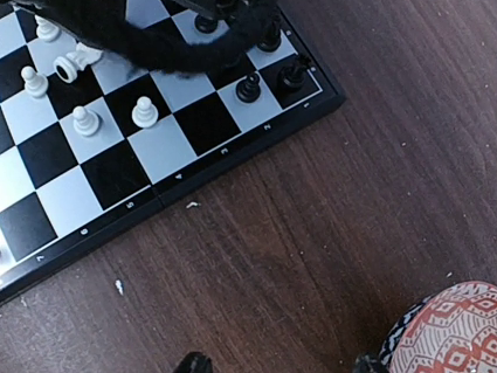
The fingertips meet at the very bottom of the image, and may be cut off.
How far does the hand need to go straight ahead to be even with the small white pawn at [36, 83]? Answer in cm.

14.8 cm

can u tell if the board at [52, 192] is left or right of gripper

left

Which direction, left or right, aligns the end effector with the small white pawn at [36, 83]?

left

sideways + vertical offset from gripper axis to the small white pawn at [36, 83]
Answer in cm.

14.8 cm left, 4.4 cm up

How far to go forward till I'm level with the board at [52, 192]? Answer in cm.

11.8 cm

